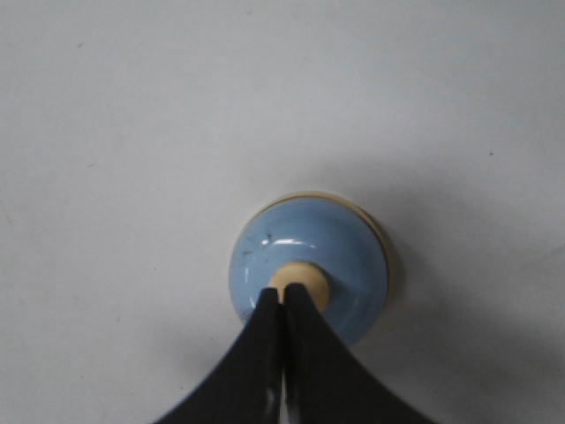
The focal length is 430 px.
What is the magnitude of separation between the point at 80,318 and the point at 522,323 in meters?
0.185

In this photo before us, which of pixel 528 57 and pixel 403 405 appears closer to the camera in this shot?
pixel 403 405

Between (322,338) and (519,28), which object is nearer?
(322,338)

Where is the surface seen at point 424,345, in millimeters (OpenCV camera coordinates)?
(58, 58, 177)

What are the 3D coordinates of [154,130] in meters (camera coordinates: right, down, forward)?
(-0.054, -0.031, 0.189)

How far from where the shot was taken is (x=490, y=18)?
171 millimetres

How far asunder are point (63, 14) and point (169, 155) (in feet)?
0.257

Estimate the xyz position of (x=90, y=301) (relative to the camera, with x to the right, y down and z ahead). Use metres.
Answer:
(-0.084, 0.044, 0.194)

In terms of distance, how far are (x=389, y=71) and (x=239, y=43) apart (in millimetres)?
63

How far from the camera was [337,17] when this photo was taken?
178mm

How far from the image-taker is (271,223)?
15.2 centimetres

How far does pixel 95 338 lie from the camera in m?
0.194

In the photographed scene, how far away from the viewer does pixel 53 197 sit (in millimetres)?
195

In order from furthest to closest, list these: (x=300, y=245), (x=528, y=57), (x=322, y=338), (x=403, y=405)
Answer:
1. (x=528, y=57)
2. (x=300, y=245)
3. (x=322, y=338)
4. (x=403, y=405)

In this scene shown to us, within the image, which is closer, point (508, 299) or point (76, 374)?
point (508, 299)

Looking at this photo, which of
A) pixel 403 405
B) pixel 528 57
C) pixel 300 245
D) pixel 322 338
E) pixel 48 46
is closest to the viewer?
pixel 403 405

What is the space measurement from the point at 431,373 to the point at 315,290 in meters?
0.076

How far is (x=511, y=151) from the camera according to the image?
17.1cm

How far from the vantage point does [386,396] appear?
6.7 cm

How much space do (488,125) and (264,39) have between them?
97 millimetres

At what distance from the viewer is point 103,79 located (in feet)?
0.627

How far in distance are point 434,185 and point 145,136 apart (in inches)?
4.85

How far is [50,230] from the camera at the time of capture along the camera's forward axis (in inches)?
7.71
